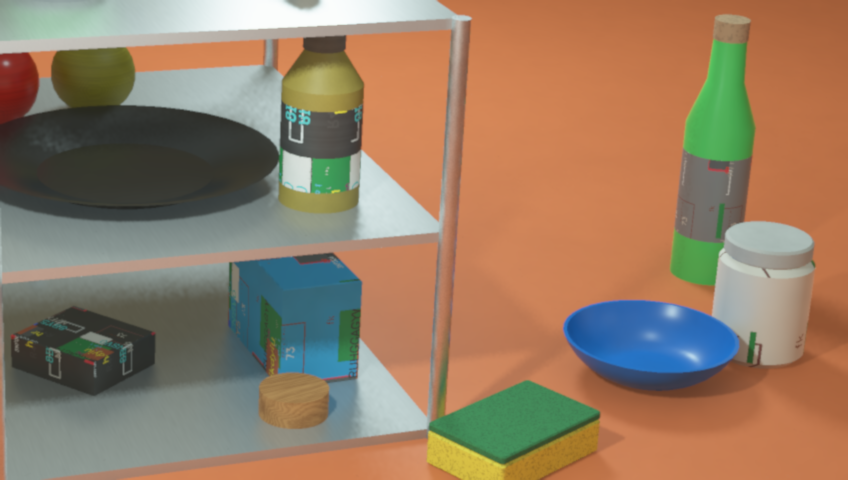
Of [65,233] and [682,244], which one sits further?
[682,244]

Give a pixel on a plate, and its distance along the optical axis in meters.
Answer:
[131, 156], 1.449 meters

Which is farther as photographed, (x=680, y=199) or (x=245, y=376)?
(x=680, y=199)

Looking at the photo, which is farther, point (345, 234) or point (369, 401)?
point (369, 401)

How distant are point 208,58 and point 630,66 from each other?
500mm

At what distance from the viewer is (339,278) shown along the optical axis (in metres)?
1.448

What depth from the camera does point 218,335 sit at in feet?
5.040

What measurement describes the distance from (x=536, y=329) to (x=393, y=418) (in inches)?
8.70

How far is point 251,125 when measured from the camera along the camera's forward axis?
1.545 metres

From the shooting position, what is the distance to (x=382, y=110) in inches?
83.52

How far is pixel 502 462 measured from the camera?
1.321 m

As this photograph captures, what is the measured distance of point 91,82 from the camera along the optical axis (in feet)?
4.976

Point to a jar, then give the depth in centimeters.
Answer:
[765,291], 152.2 centimeters

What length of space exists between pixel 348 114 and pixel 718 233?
18.24 inches

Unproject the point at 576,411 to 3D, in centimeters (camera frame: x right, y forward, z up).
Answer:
(10.8, 139.0, -12.2)

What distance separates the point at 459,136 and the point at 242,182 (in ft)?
0.536

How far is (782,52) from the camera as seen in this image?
7.969 feet

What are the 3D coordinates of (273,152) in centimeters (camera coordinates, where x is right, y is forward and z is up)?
(-11.0, 143.0, 6.4)

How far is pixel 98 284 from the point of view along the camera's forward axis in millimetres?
1617
